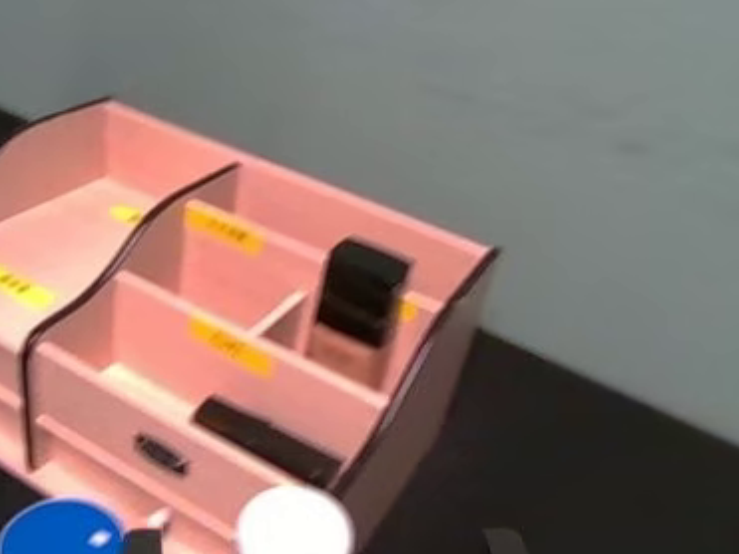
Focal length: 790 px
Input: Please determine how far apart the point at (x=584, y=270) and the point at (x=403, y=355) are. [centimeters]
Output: ~22.5 centimeters
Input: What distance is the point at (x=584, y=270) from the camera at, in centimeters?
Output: ~58.0 centimeters
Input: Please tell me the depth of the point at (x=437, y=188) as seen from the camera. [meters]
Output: ~0.607 meters
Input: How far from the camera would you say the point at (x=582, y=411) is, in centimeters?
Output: ~55.0 centimeters
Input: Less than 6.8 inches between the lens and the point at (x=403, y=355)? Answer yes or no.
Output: no
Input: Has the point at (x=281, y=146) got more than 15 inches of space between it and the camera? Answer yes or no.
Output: yes
